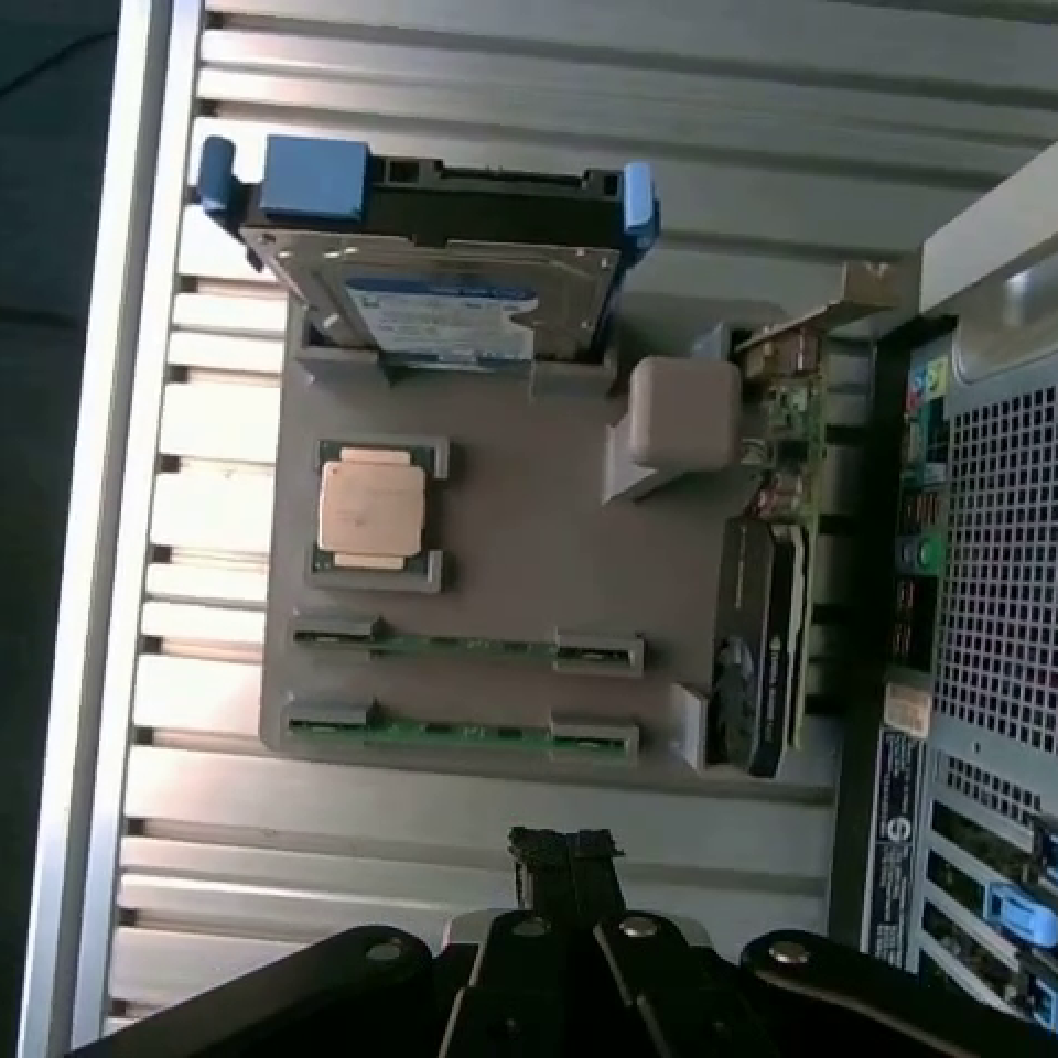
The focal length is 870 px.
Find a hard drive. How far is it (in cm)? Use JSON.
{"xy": [422, 263], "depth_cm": 24.0}
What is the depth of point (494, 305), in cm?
27.5
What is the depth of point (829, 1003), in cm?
9.1
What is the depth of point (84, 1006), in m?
0.375
